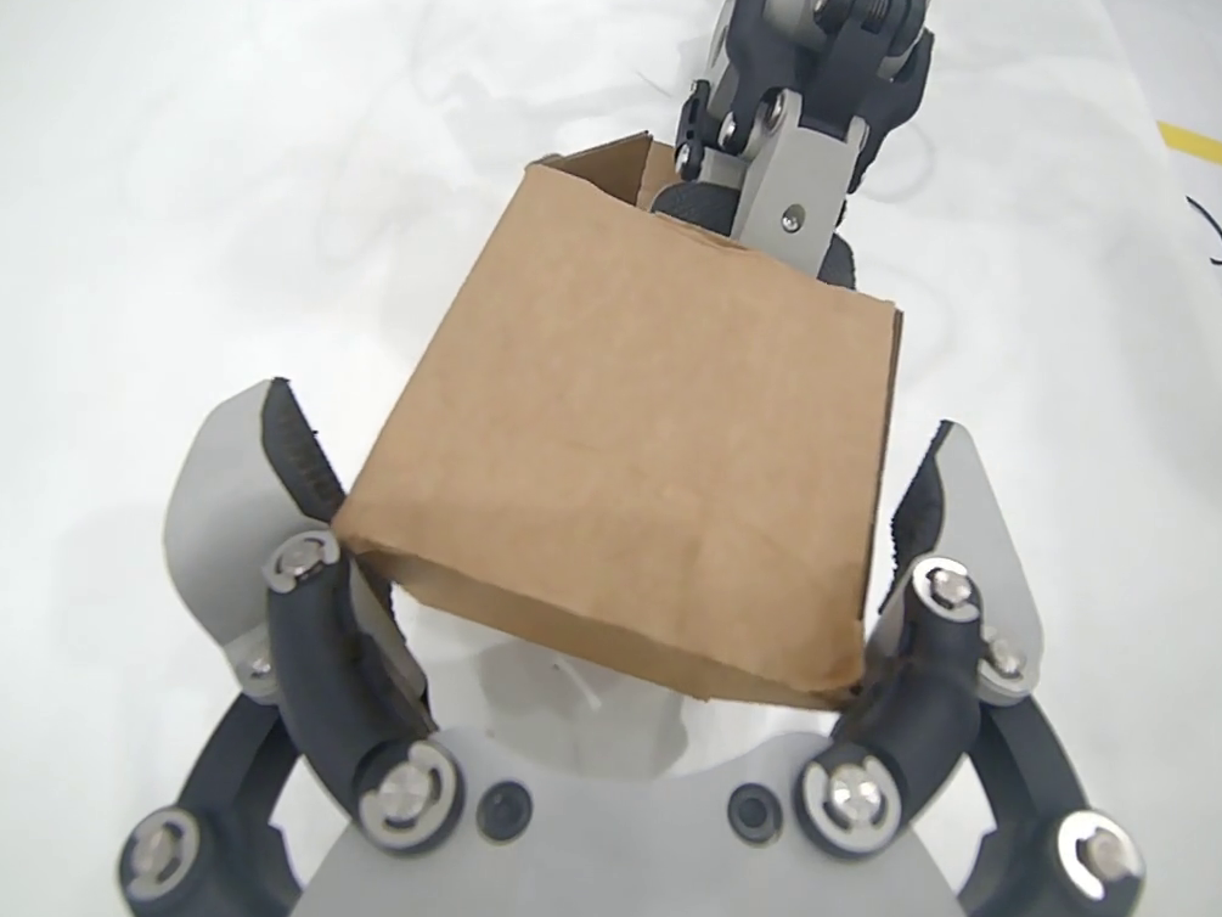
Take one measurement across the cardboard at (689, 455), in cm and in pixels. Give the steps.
Actual size ≈ 8.0 cm
Edge pixels: (445, 320), (868, 555)
Apparent size = √((868 − 445)² + (555 − 320)²) = 484 px
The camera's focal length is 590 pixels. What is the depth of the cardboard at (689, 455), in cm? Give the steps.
Distance from the camera = focal length × actual size / apparent size = 590 × 8.0 / 484 = 9.8 cm
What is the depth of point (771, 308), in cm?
11.3
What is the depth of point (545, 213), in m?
0.113
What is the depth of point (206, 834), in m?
0.061
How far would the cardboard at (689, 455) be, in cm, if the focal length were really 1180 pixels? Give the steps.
Distance from the camera = focal length × actual size / apparent size = 1180 × 8.0 / 484 = 19.5 cm
